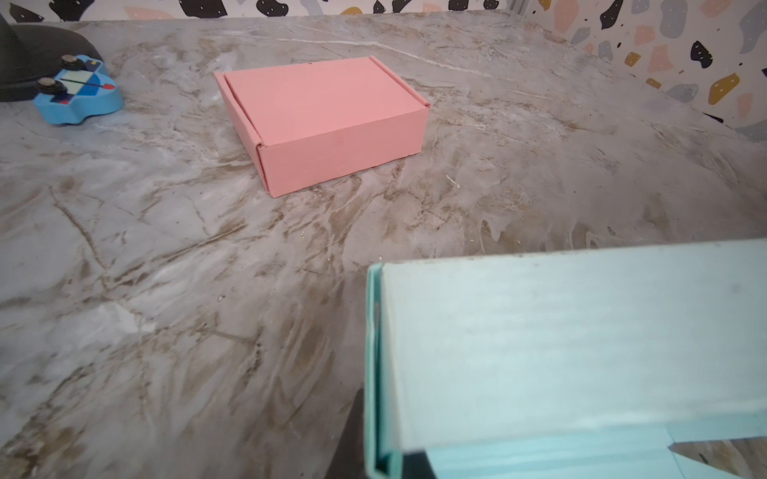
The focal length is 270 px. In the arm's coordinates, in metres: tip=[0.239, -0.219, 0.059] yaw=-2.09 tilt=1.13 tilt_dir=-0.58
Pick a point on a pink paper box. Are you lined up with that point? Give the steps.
Pink paper box: pixel (326, 118)
Spot straight below the gripper: (362, 428)
Error right in the picture ≈ -0.038 m
Error up in the picture ≈ 0.185 m
Picture right, in the arm's axes = (cos(yaw), sin(yaw)) = (cos(-2.09), sin(-2.09)) = (-0.496, -0.868)
Picture up, in the arm's axes = (-sin(yaw), cos(yaw)) = (0.868, -0.496)
Move = error right · picture right + error up · picture up = -0.038 · (-0.496, -0.868) + 0.185 · (0.868, -0.496) = (0.179, -0.059) m
New position = tip + move = (0.239, -0.219) + (0.179, -0.059) = (0.418, -0.278) m
Distance to move = √(0.179² + (-0.059)²) = 0.188 m
Lined up (within 0.02 m)? 0.188 ≥ 0.02, so no
